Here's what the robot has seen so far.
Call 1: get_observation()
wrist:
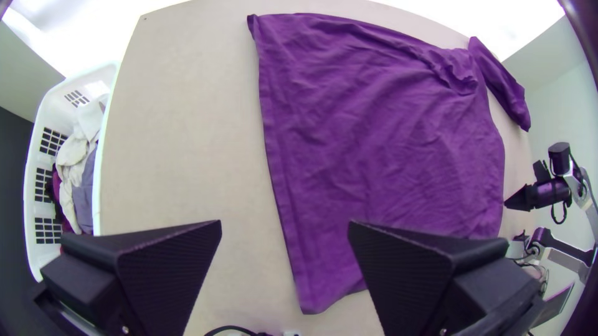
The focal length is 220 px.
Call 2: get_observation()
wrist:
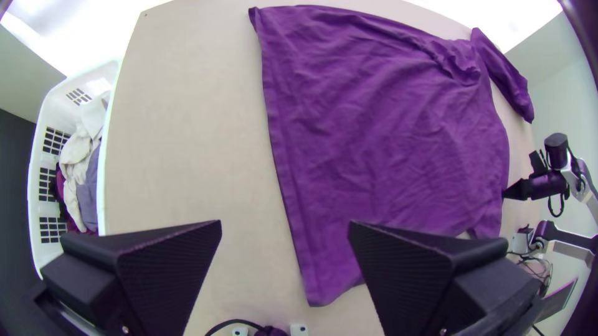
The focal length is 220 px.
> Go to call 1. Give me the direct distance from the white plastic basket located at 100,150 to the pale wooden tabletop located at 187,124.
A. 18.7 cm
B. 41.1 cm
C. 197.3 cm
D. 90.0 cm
A
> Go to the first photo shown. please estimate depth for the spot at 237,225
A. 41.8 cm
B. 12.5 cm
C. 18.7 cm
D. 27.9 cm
D
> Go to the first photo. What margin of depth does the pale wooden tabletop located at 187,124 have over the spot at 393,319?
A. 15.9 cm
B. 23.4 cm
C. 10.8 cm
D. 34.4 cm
B
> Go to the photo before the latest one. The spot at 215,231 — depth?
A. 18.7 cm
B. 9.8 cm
B
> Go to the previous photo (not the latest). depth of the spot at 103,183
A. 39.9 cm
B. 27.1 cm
B
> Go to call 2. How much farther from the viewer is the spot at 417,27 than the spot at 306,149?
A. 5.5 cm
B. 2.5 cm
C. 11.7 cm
A
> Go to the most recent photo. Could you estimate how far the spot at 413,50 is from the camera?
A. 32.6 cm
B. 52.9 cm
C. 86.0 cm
A
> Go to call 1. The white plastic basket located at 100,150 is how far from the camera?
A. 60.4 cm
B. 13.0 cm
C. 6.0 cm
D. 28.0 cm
D
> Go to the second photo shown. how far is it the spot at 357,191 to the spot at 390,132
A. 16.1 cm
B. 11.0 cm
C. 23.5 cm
B
